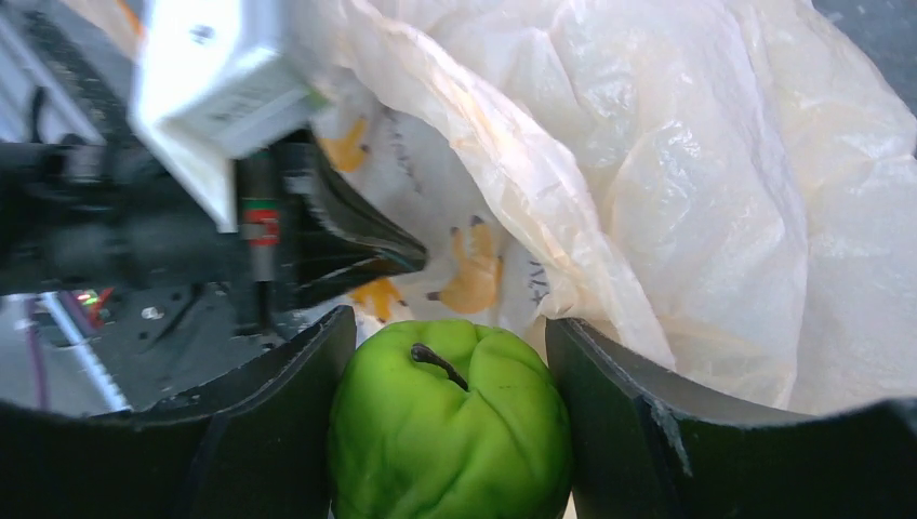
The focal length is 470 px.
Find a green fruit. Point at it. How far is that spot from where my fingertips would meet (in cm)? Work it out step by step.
Where the fingertips would meet: pixel (452, 315), depth ≈ 14.9 cm
Green fruit: pixel (450, 449), depth ≈ 9.5 cm
Forward = object depth − fingertip depth = 9.5 − 14.9 = -5.4 cm
Right of the fingertips ≈ 0.0 cm
Down from the fingertips ≈ 2.1 cm
Total distance = √(forward² + right² + down²) = √((-5.4)² + 0.0² + 2.1²) = 5.8 cm
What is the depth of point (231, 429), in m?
0.066
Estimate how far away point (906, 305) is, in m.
0.237
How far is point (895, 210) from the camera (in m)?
0.243
